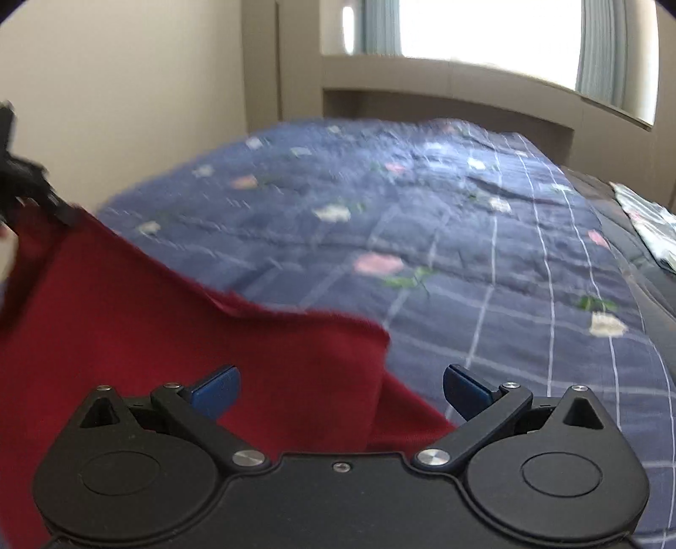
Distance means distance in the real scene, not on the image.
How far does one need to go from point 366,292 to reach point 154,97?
153.9cm

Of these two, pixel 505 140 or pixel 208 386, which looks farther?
pixel 505 140

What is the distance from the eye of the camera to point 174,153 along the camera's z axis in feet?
4.388

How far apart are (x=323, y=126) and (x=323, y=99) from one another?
0.770m

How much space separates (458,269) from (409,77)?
1459 millimetres

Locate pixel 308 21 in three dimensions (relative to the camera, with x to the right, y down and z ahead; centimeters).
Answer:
(-18.9, -146.4, 123.3)

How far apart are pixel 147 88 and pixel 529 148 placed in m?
1.592

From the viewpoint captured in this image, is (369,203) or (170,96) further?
(170,96)

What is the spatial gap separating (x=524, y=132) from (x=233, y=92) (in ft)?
5.463

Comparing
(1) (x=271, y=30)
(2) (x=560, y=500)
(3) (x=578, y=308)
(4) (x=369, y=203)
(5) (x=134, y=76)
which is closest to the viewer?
(2) (x=560, y=500)

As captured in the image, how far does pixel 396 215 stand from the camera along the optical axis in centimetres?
39.7

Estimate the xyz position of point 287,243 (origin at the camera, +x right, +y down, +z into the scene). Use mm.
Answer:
(-65, -56, 360)

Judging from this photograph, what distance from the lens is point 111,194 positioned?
1.074m

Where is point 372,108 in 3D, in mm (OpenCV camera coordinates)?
(173, -1112, 1687)

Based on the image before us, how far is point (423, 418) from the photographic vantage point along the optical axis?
159 millimetres

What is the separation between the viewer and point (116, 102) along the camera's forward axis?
91.8 cm

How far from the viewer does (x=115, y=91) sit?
0.887 m

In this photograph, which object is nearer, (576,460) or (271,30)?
(576,460)

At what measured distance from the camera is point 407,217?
39.0 centimetres

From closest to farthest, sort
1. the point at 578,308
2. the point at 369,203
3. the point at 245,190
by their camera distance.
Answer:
the point at 578,308, the point at 369,203, the point at 245,190

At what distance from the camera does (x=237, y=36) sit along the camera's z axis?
1359mm

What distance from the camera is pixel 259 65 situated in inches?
58.11

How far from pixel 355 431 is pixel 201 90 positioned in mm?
1831
